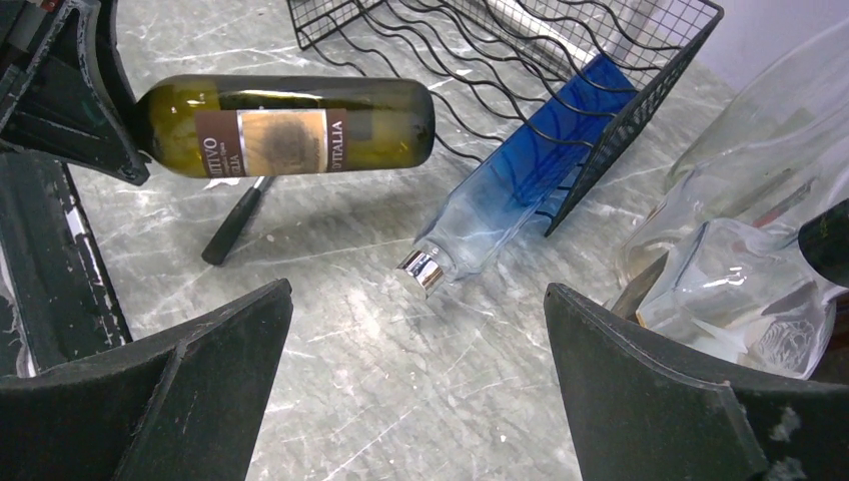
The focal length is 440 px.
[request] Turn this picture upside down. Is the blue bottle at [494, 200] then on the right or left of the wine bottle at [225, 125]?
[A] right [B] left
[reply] B
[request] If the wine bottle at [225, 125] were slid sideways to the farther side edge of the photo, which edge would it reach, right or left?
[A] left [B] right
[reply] B
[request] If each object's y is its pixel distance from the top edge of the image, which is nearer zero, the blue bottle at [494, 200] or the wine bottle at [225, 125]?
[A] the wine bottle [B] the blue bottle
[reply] A
